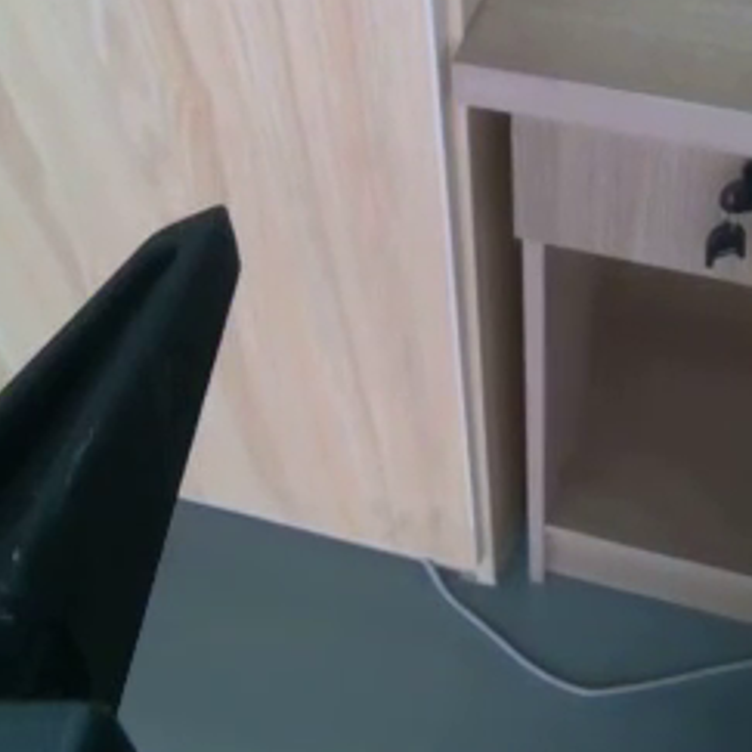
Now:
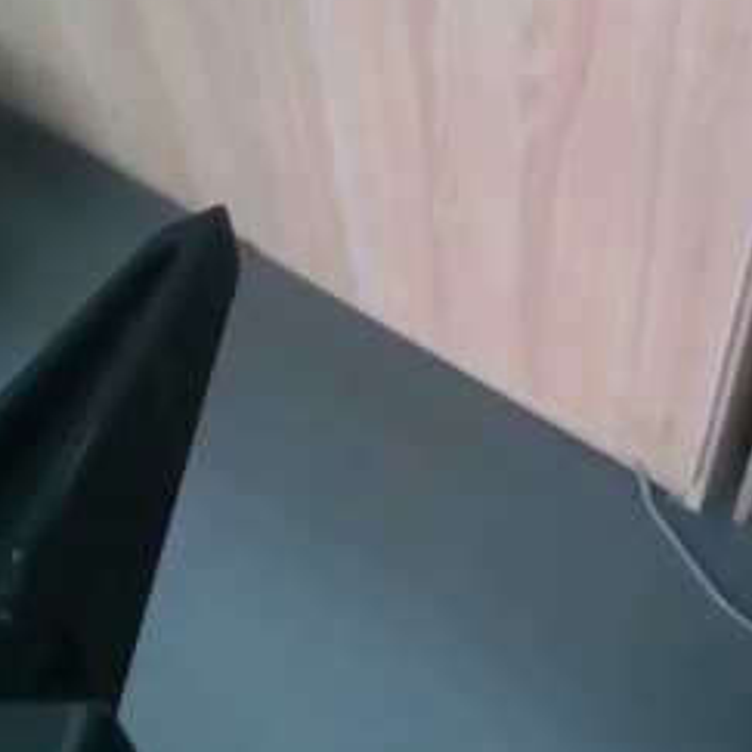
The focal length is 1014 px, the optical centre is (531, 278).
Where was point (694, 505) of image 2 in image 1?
[488, 580]
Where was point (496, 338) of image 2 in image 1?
[231, 473]
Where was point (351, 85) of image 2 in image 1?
out of view
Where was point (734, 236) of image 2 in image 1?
[438, 332]
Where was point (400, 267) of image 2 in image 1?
hidden
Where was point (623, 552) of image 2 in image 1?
[427, 652]
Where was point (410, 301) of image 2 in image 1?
hidden
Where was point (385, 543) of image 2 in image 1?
[167, 725]
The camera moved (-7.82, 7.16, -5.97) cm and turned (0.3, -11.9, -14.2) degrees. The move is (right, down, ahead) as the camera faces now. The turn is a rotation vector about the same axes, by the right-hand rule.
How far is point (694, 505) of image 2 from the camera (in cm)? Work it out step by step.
Same point in image 1: (488, 580)
Lens distortion: small
Without the rotation = (488, 580) rotated by (-0.3, 11.9, 14.2) degrees = (623, 594)
Parallax in y = 594 − 505 = 89 px
Pixels from centre = 594 − 278 = 316 px
Depth = (focal length × move down − pixels from centre × move ahead) / parallax = (1014 × 7.16 − 316 × (-5.97)) / 89 = (7260.24 − (-1886.52)) / 89 = 9146.76 / 89 = 102.8 cm
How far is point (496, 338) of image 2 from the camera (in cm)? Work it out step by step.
Same point in image 1: (231, 473)
Lens distortion: small
Without the rotation = (231, 473) rotated by (-0.3, 11.9, 14.2) degrees = (410, 419)
Parallax in x = 410 − 496 = -86 px
Pixels from centre = 410 − 531 = -121 px
Depth = (focal length × move right − pixels from centre × move ahead) / parallax = (1014 × (-7.82) − (-121) × (-5.97)) / (-86) = (-7929.48 − 722.37) / (-86) = -8651.85 / (-86) = 100.6 cm
